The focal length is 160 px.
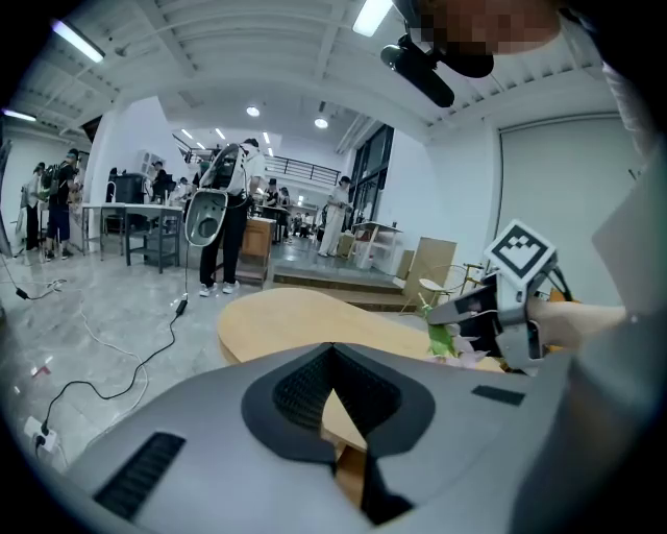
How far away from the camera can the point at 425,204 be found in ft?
6.987

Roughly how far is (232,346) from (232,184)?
1207 mm

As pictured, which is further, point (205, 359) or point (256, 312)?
point (205, 359)

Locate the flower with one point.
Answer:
(443,339)

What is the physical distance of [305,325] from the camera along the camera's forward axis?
0.471 metres

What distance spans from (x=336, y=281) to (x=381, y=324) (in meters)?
1.362

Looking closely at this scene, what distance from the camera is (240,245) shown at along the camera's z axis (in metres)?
1.347

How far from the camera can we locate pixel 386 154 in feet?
12.483

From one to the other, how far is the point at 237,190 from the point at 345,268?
167.8 centimetres

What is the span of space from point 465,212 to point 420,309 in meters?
1.335

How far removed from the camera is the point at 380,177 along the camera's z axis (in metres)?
4.016

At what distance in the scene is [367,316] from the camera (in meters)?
0.611

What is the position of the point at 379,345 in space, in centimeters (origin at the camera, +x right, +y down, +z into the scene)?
(14.8, 24.3, 44.0)

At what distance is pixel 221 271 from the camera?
1.599 meters

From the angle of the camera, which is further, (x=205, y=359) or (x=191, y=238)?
(x=191, y=238)

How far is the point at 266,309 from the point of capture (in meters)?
0.510

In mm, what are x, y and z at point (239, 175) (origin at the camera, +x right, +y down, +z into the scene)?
(-737, -725, 1056)

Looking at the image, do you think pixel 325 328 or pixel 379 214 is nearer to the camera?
pixel 325 328
